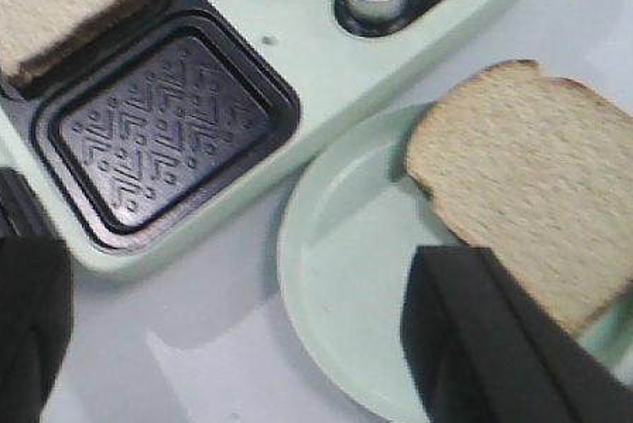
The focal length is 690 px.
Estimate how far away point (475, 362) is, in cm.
8.3
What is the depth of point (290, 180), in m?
0.424
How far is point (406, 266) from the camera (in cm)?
38.3
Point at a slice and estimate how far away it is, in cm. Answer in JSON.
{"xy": [536, 171], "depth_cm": 37.3}
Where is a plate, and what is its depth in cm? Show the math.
Pixel: (358, 218)
Edge pixels: (344, 391), (388, 111)
Span in pixels = √((388 − 344)² + (391 − 111)²) = 283 px
Real span ≈ 15.8 cm
Depth = focal length × real span / span in pixels = 690 × 15.8 / 283 = 38.5 cm
